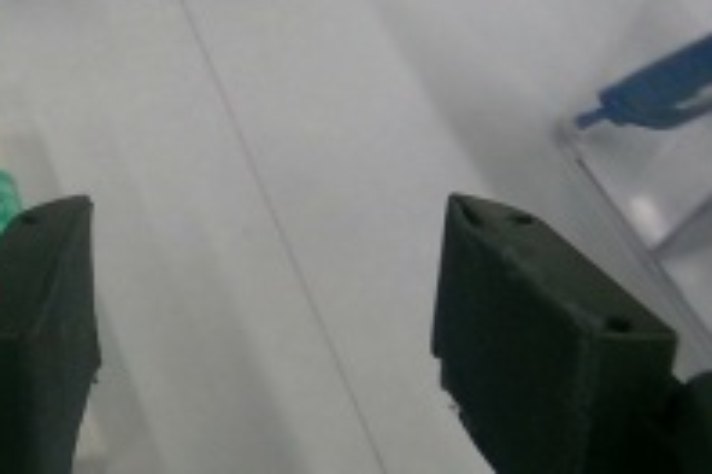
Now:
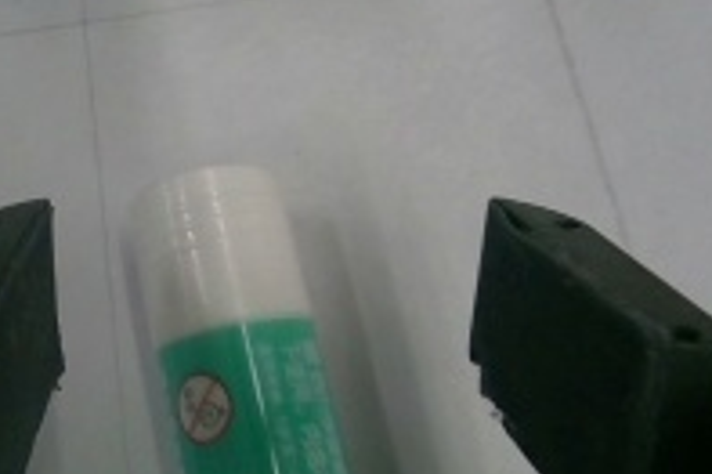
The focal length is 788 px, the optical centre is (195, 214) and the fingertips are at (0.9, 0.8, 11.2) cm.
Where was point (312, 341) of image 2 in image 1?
[8, 182]
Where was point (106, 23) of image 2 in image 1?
out of view
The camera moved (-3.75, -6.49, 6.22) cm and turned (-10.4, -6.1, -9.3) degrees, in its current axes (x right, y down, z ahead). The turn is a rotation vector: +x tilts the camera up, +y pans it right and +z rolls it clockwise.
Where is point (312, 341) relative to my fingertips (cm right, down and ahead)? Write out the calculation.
In image 1: (8, 182)
Lens distortion: small
With the camera's turn undone = (8, 182) rotated by (10.4, 6.1, 9.3) degrees = (110, 15)
Disparity in y = 15 - 341 = -326 px
Pixels from centre = 15 - 214 = -199 px
Depth = (focal length × move down - pixels from centre × move ahead) / disparity = (788 × (-6.49) - (-199) × 6.22) / (-326) = (-5114.12 - (-1237.78)) / (-326) = -3876.34 / (-326) = 11.9 cm
Right of the camera = (x - centre x) × depth / focal length = (312 - 195) × 11.9 / 788 = 1.8 cm
Down from the camera = (y - centre y) × depth / focal length = (341 - 214) × 11.9 / 788 = 1.9 cm
From the fingertips = (right, down, depth) - fingertips = (1.8, 1.9, 11.9) - (0.9, 0.8, 11.2) = (0.9, 1.1, 0.7) cm
Would the fingertips close on that exact spot? maybe
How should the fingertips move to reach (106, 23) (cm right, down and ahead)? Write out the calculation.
In image 1: out of view, so can't triangulate
Depth by eye ≈ 16.2 cm
Right of the camera = (x - centre x) × depth / focal length = (106 - 195) × 16.2 / 788 = -1.8 cm
Down from the camera = (y - centre y) × depth / focal length = (23 - 214) × 16.2 / 788 = -3.9 cm
From the fingertips = (right, down, depth) - fingertips = (-1.8, -3.9, 16.2) - (0.9, 0.8, 11.2) = (-2.7, -4.7, 5.0) cm
Would the fingertips close on that exact spot? no
